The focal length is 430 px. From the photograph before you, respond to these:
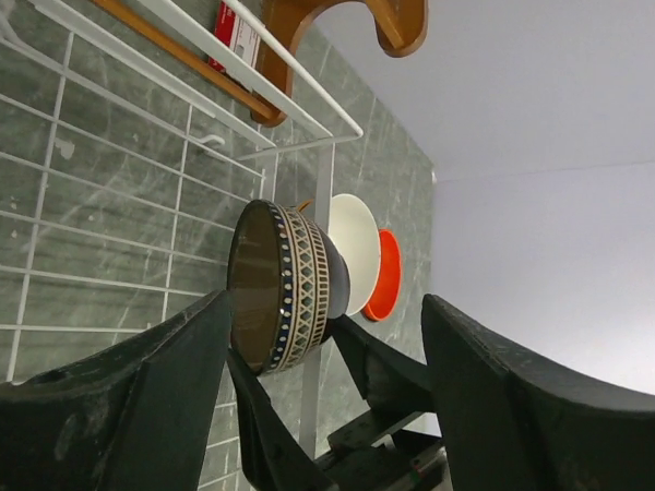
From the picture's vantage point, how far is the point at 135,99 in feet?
1.02

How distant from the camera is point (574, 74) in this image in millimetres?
584

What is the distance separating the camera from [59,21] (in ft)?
0.73

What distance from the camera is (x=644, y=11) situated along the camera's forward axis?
0.46 metres

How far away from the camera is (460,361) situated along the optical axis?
4.23 inches

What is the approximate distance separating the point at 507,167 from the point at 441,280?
0.935 ft

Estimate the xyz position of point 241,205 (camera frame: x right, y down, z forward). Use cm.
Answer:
(-8.2, -3.8, 41.1)

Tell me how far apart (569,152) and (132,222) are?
2.632ft

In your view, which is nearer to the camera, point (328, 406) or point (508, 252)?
point (328, 406)

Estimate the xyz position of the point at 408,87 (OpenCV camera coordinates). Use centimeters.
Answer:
(12.8, -24.9, 67.2)

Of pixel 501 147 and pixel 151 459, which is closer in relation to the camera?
pixel 151 459

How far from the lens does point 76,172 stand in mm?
274

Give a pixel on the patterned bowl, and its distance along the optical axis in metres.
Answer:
[290,288], 0.236 metres

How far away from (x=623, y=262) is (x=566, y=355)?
0.21m

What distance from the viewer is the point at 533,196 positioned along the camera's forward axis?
0.91m

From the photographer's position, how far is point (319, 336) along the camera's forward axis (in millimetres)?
259

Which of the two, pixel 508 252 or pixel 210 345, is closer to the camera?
pixel 210 345

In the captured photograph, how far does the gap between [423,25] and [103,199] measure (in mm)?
279
